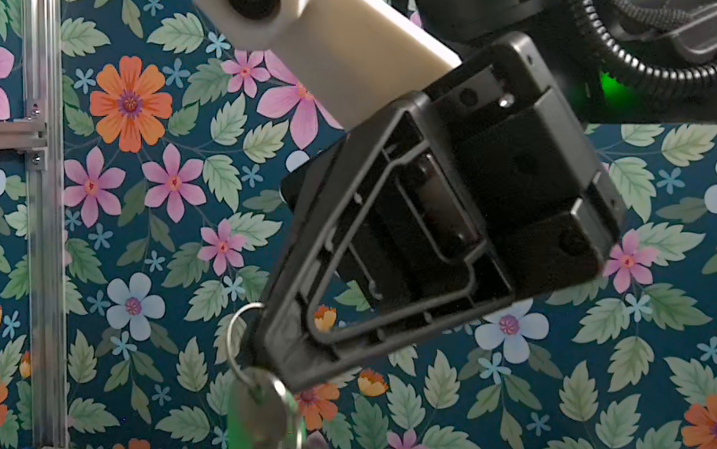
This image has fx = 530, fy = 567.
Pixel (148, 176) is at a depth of 0.697 m.
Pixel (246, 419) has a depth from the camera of 0.125 m.
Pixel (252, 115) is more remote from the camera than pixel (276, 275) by 0.535 m.
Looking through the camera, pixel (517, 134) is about 0.157 m away.
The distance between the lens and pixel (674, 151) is 0.660 m.
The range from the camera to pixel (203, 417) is 0.748 m.
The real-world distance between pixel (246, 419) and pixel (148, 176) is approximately 0.639 m.
